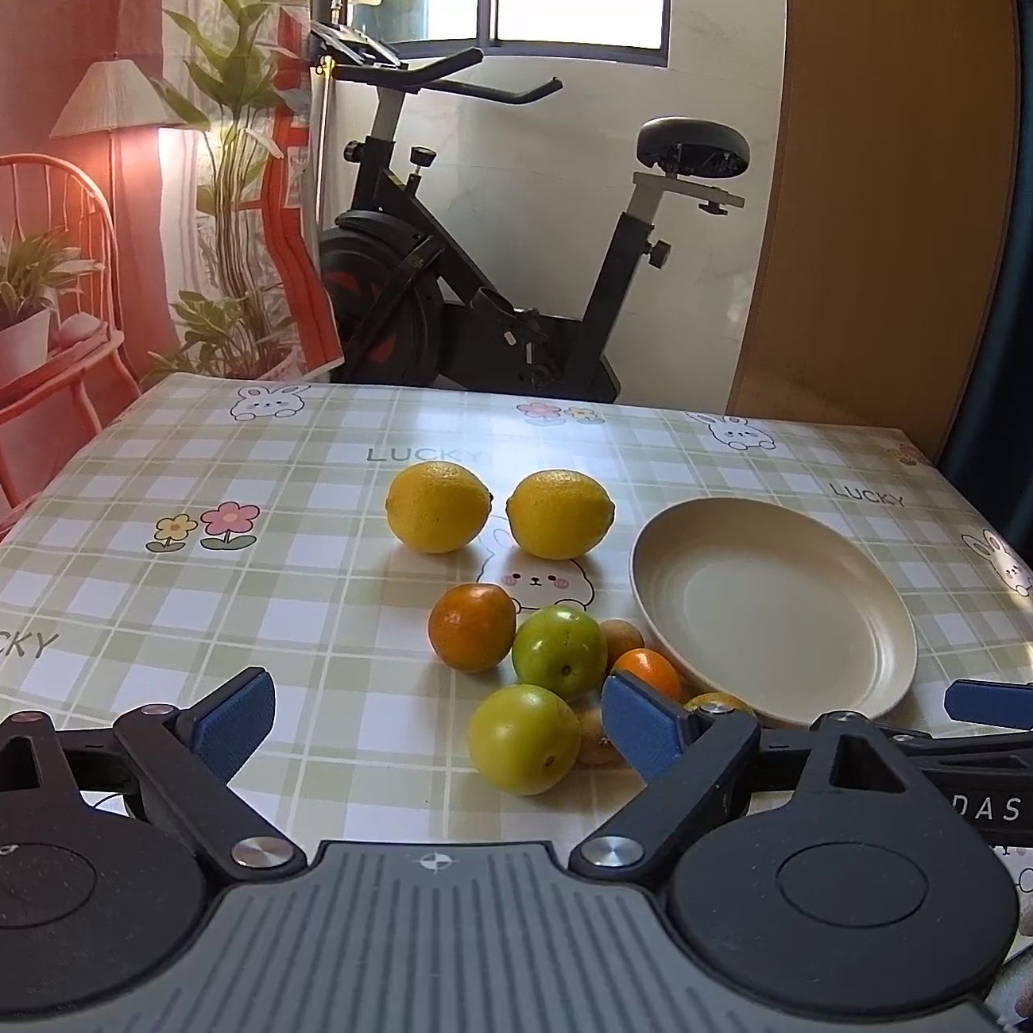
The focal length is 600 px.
If this photo were rotated 180 degrees, which side would the plate at pixel <756, 597> be on, left or right?
left
Imagine wiping the image blank with a sideways stroke beginning at the left border. Does the plate at pixel <756, 597> vanish ahead of the centre point?
no
